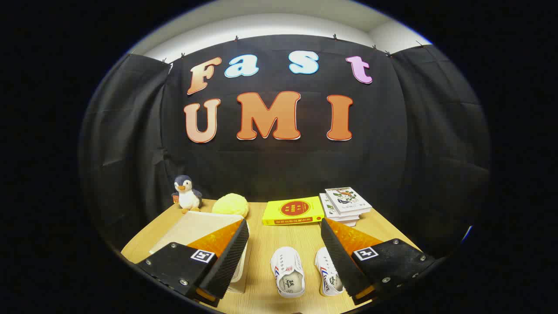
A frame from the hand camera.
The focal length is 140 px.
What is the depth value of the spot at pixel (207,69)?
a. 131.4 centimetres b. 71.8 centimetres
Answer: b
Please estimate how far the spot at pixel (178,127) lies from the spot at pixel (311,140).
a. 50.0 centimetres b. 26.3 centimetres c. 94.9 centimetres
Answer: c
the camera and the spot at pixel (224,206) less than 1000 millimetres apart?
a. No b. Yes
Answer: b
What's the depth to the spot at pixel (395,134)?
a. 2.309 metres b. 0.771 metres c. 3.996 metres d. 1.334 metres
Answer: b
